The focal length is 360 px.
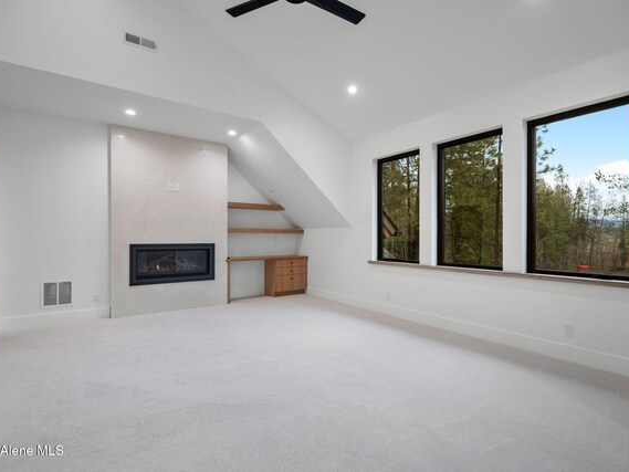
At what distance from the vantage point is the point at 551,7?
10.0 feet

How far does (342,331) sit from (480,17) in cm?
357

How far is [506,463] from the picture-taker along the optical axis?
191 cm

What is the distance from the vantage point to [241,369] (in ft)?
10.3

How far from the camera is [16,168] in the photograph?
14.9 feet

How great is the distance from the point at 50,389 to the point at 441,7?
4.65 metres

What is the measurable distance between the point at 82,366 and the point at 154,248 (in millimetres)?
2449

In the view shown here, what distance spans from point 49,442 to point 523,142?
470 cm

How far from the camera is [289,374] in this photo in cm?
305

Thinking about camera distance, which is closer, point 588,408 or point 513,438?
point 513,438

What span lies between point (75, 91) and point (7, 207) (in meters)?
1.85

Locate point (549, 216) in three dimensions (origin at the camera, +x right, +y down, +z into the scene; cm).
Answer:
(244, -21, 383)

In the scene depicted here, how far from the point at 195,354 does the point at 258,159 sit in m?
3.47

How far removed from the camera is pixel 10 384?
2.76 metres

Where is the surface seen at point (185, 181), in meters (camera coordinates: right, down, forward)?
(-2.06, -0.86, 5.65)

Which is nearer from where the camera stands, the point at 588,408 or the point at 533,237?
the point at 588,408

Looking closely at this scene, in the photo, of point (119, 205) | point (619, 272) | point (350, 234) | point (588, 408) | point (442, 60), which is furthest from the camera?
point (350, 234)

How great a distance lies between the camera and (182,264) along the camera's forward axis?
571cm

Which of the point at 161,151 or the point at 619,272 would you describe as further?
the point at 161,151

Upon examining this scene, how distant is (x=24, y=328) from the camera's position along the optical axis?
4.53 meters

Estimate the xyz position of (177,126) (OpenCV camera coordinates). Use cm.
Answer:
(-201, -160, 520)

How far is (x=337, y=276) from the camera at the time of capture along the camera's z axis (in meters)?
6.43

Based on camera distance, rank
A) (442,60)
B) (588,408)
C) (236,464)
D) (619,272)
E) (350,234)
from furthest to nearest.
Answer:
(350,234), (442,60), (619,272), (588,408), (236,464)
